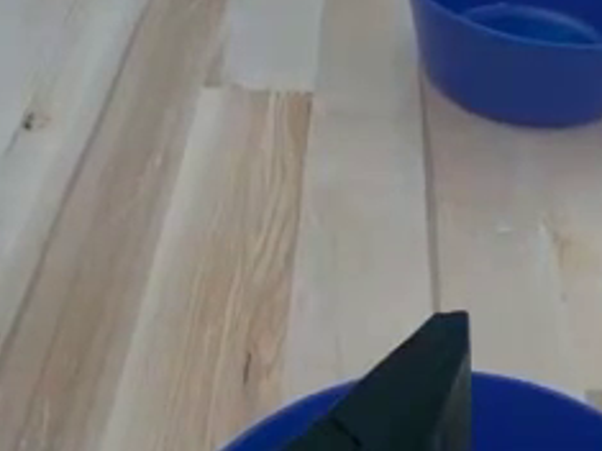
Of point x=431, y=24 and point x=503, y=260, the one in front from the camera's view is point x=503, y=260.
Point x=239, y=90 is at a depth of 350 mm.
Measured point to point, point x=147, y=272 and point x=503, y=260 are 114 mm apart.
Point x=126, y=442 appears at a camera distance of 230 mm.
With point x=147, y=272 set to zero depth, point x=447, y=134 sits at 51 mm.
The depth of point x=513, y=365 is 242 mm.
